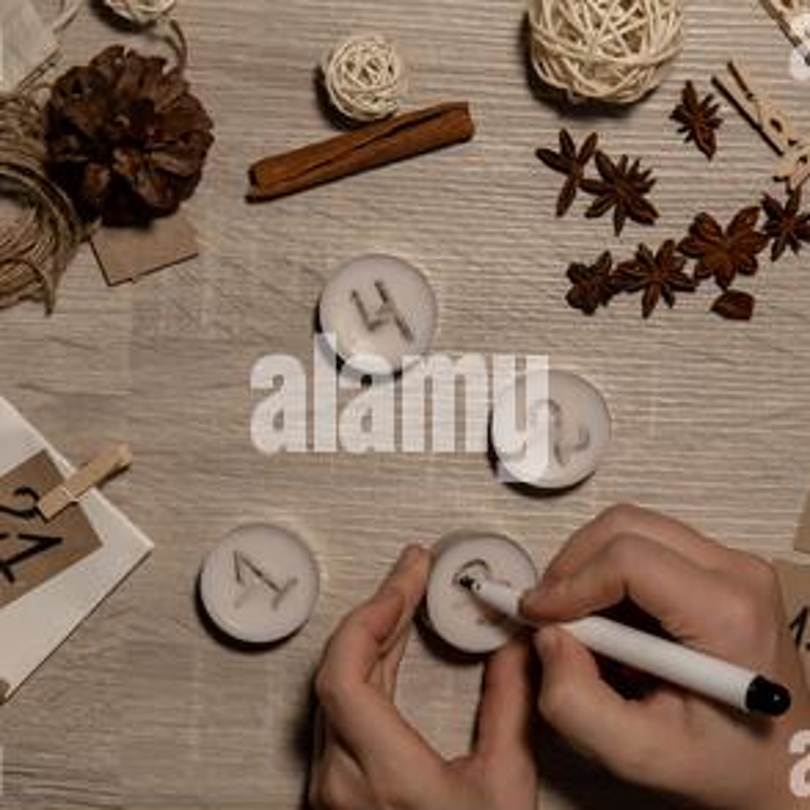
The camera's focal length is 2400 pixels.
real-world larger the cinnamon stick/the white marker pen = the white marker pen
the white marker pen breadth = 1.1cm
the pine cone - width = 5.3cm
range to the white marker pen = 73.7cm
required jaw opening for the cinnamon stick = 1.4cm
